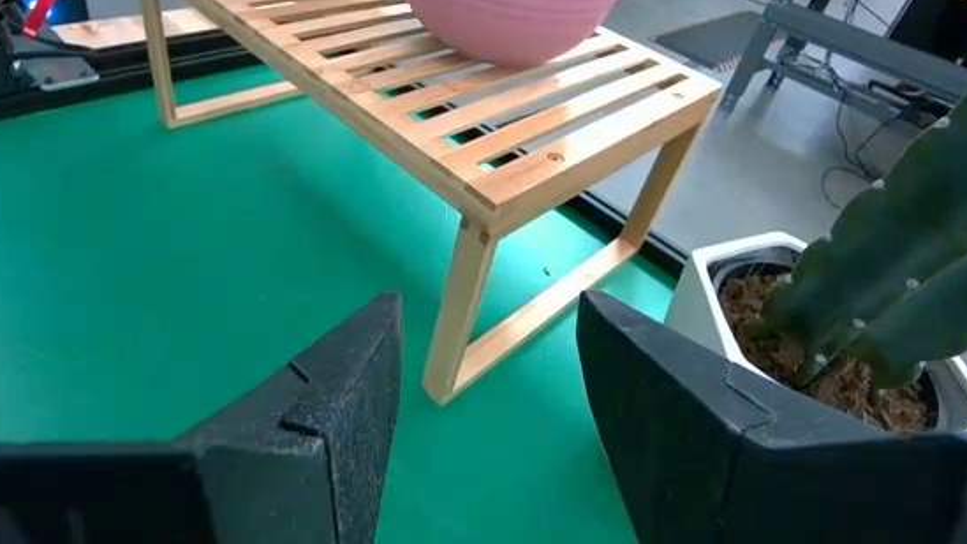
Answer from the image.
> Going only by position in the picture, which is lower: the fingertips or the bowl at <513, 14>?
The fingertips are lower in the picture.
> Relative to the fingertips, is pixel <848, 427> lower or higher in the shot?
In the shot, pixel <848, 427> appears lower than the fingertips.
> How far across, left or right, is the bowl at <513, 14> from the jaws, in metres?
Probably 0.025 metres to the right.
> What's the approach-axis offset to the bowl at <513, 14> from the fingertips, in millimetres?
Approx. 263 millimetres.
